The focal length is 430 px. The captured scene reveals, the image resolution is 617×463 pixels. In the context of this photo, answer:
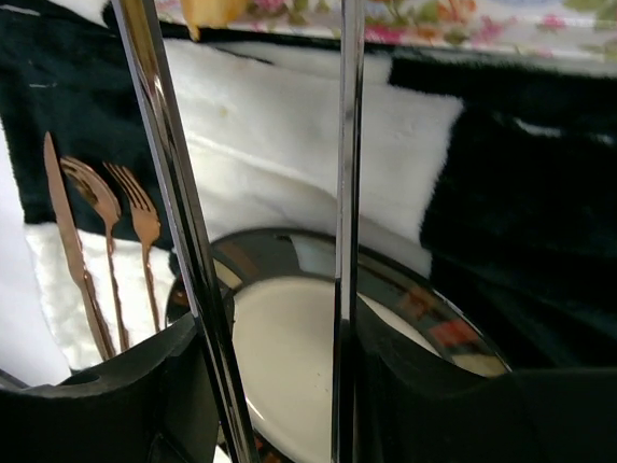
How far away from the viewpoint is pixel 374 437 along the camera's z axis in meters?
0.065

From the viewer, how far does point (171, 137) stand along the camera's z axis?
87 mm

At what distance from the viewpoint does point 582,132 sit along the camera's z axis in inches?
5.93

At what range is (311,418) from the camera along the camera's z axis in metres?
0.273

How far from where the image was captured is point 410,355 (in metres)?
0.084

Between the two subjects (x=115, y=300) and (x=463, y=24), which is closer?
(x=463, y=24)

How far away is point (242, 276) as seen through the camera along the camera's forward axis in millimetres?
236

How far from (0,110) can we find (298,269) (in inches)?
8.99

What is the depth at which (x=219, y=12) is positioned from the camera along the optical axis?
0.165 m

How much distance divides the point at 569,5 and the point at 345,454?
0.529ft

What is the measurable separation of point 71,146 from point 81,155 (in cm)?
1.1

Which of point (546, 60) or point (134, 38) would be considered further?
point (546, 60)

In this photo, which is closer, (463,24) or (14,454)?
(14,454)

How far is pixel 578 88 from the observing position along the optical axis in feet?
0.487

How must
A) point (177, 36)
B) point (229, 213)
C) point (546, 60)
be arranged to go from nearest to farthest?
point (546, 60), point (177, 36), point (229, 213)

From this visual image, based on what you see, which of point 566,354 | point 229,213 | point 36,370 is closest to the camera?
point 566,354

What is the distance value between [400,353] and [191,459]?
46 mm

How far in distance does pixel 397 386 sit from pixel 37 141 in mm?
309

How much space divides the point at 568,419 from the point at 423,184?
14.3 cm

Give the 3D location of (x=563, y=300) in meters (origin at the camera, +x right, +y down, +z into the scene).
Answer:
(0.098, 0.027, 0.164)

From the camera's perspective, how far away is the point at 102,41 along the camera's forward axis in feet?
0.709

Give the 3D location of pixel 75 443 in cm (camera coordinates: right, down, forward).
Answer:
(-2.6, 2.4, 4.7)

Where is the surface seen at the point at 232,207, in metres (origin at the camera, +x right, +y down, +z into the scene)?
(-0.042, -0.013, 0.235)
